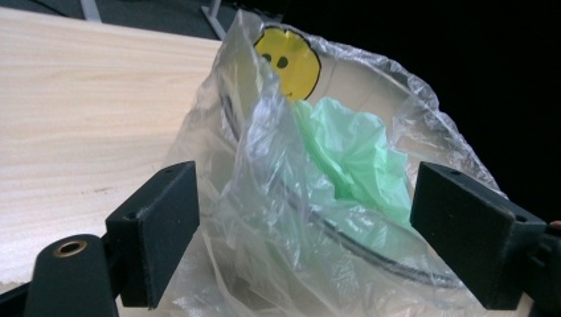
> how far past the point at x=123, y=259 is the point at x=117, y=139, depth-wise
About 200 mm.
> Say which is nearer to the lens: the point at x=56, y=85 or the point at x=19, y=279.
The point at x=19, y=279.
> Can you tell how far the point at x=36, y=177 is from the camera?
About 213 mm.
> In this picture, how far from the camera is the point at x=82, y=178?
About 227 mm.
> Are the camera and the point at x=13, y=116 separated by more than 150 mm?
Yep.
